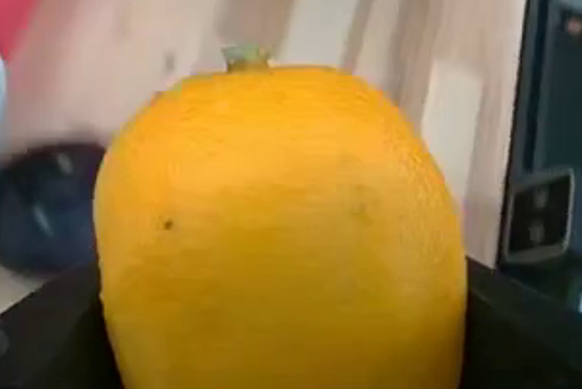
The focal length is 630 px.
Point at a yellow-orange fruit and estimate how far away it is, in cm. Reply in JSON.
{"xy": [275, 287], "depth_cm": 7.4}
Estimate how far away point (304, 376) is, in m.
0.075
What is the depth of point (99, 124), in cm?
31.2
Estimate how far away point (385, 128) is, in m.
0.083
